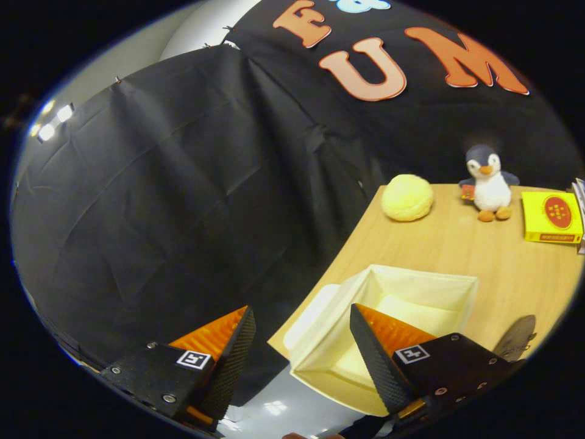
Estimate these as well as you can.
Prompt: Find the depth of the wooden table @ x=450, y=244. Answer in centimeters.
Response: 41.0

Prompt: Find the depth of the yellow plush ball @ x=407, y=197. Answer in centimeters.
Response: 51.4

Prompt: Find the depth of the black cloth wall @ x=176, y=213. Answer in centimeters.
Response: 65.5

